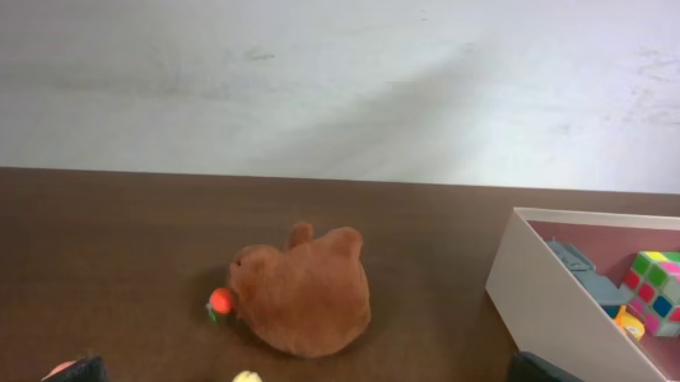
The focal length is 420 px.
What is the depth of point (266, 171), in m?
0.622
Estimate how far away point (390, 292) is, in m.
0.401
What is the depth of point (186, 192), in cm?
56.1
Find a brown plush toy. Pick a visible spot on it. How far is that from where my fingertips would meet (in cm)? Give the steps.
Where the fingertips would meet: pixel (307, 376), depth ≈ 9.5 cm
Brown plush toy: pixel (298, 285), depth ≈ 29.8 cm
Forward = object depth - fingertip depth = 29.8 - 9.5 = 20.3 cm
Right of the fingertips ≈ -0.9 cm
Down from the fingertips ≈ 0.6 cm
Total distance = sqrt(forward^2 + right^2 + down^2) = sqrt(20.3^2 + (-0.9)^2 + 0.6^2) = 20.3 cm
